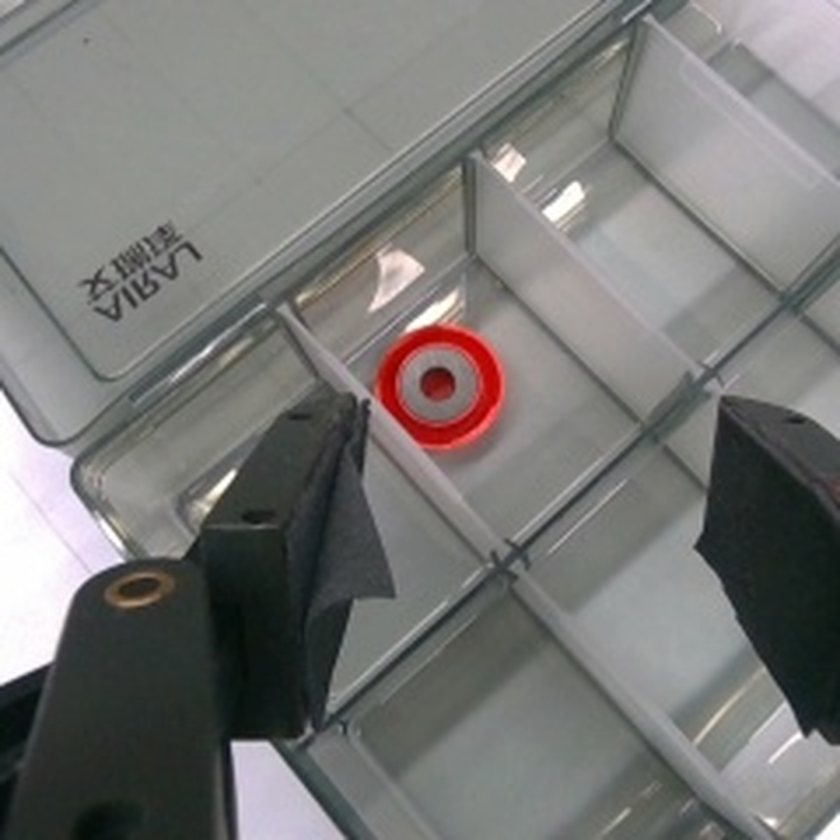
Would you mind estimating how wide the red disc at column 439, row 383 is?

roughly 2.6 centimeters

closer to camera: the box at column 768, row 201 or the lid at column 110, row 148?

the box

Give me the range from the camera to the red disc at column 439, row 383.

roughly 17.4 centimeters

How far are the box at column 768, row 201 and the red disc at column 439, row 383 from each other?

roughly 8.3 centimeters

